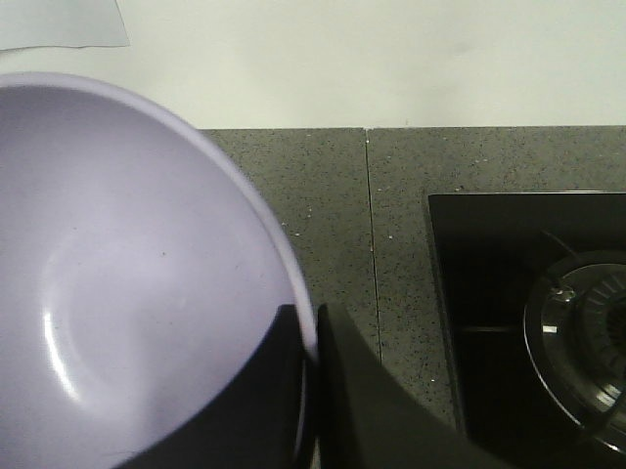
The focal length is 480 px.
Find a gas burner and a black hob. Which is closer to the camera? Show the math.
Gas burner: pixel (574, 317), depth ≈ 39.4 cm
Black hob: pixel (531, 266), depth ≈ 44.1 cm
Comparison: 39.4 < 44.1
Closer: gas burner
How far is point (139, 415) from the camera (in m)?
0.16
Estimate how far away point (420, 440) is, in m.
0.07
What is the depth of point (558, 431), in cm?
36.0
